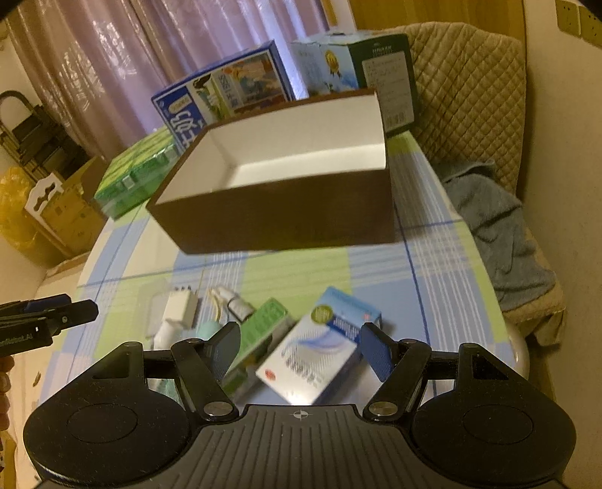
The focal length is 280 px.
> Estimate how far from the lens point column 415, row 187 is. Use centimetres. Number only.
39.4
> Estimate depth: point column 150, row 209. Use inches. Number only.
14.5
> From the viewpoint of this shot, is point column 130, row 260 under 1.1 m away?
yep
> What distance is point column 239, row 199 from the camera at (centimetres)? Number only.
32.5
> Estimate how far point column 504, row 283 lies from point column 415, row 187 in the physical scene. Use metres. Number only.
0.364
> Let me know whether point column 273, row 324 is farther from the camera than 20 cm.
yep
